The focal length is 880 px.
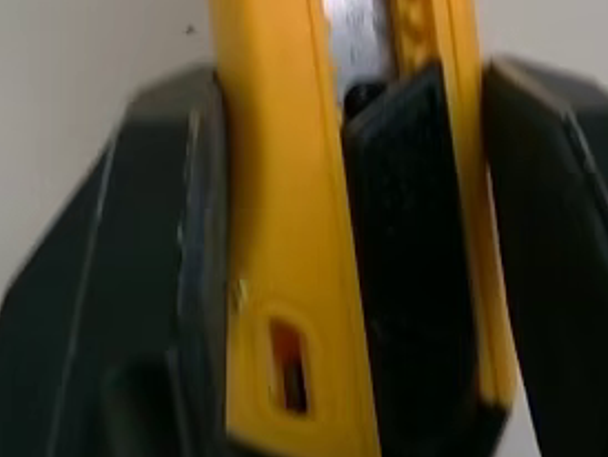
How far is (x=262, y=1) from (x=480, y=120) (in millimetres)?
27

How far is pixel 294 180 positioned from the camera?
0.088m

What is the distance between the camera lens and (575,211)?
69 millimetres

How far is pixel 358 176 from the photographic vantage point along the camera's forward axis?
9.0cm

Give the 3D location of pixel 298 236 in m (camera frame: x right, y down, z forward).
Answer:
(-0.001, 0.001, 0.088)

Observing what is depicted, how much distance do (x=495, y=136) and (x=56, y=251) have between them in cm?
4.7

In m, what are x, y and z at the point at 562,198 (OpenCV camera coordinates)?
(0.021, -0.003, 0.072)

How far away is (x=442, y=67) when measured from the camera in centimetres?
9.3

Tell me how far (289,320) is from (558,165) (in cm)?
3.1

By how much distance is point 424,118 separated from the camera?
0.302ft

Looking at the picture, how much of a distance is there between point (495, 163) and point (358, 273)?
1.8cm

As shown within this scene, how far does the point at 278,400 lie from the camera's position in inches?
3.62

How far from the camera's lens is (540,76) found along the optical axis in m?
0.088

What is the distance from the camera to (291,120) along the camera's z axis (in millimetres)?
88

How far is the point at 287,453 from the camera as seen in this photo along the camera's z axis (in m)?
0.093

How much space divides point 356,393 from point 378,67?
1.38 inches

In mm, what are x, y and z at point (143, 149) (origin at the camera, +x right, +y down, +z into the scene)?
(-14, -7, 74)
